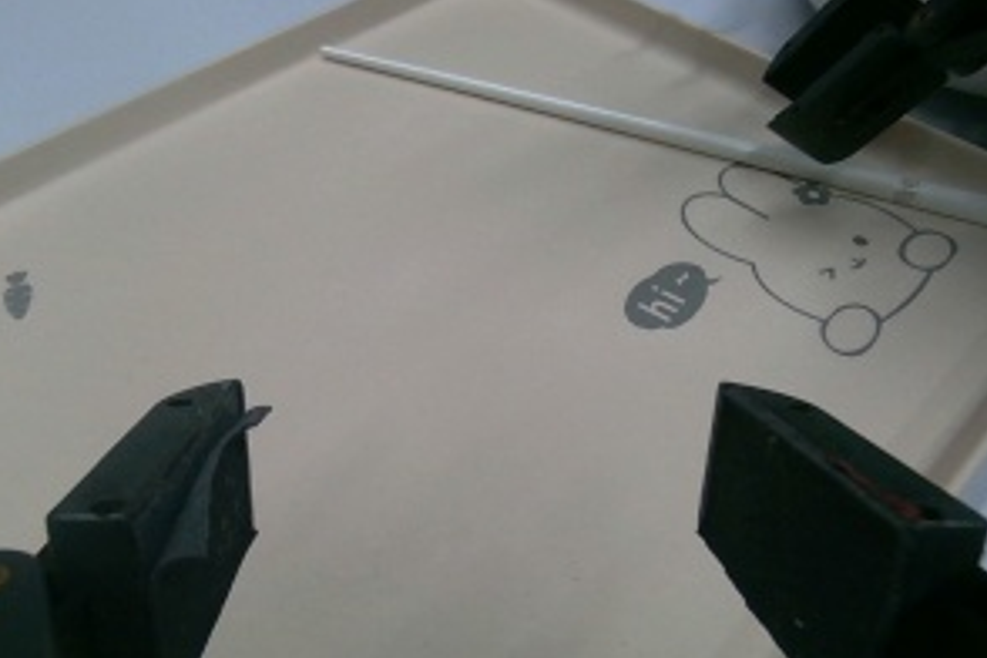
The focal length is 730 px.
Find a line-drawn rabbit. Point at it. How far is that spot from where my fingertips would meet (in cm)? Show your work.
Where the fingertips would meet: at (472, 444), depth: about 11.4 cm
Line-drawn rabbit: at (817, 250), depth: about 27.7 cm
Forward = object depth - fingertip depth = 27.7 - 11.4 = 16.3 cm
Right of the fingertips: about 14.6 cm
Down from the fingertips: about -6.3 cm
Total distance = sqrt(forward^2 + right^2 + down^2) = sqrt(16.3^2 + 14.6^2 + (-6.3)^2) = 22.8 cm
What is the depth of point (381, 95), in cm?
32.2
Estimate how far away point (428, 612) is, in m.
0.20
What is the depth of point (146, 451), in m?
0.08
